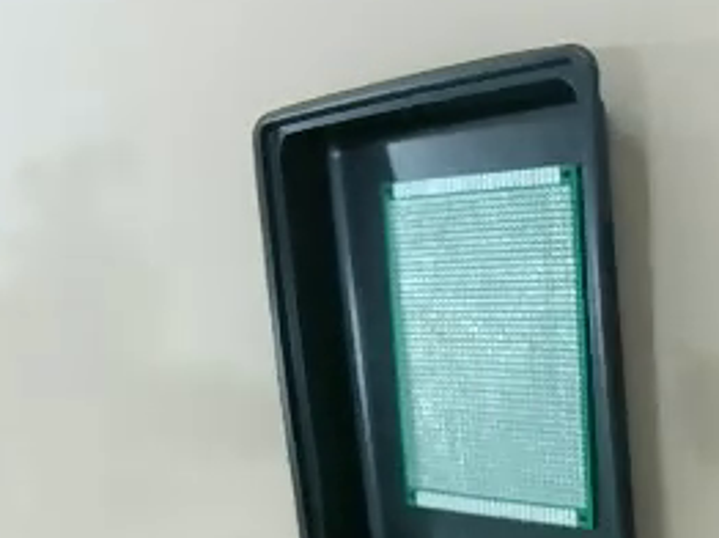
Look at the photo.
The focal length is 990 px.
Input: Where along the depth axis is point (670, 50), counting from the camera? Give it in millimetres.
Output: 288
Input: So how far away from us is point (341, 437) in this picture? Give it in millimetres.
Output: 371
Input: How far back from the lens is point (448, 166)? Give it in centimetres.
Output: 34.4
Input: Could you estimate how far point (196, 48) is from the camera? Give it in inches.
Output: 17.0
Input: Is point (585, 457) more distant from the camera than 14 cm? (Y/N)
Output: Y.
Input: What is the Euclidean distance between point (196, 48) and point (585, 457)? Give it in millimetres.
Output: 246
